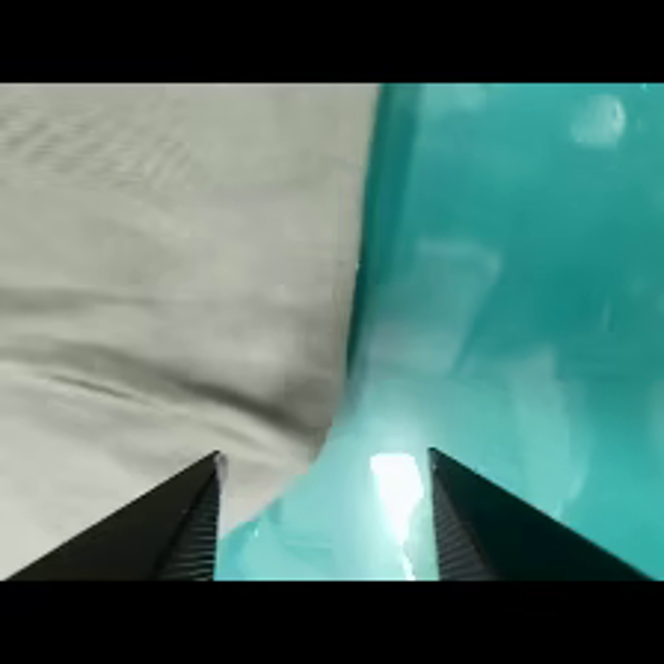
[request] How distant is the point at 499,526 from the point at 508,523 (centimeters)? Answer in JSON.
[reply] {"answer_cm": 0.2}
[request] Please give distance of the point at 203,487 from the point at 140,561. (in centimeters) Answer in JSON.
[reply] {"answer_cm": 3.3}
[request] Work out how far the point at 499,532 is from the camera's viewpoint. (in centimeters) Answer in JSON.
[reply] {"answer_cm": 13.1}
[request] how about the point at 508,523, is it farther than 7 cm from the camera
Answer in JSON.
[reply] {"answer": true}
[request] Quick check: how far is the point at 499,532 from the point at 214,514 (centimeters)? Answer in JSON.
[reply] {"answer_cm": 6.3}
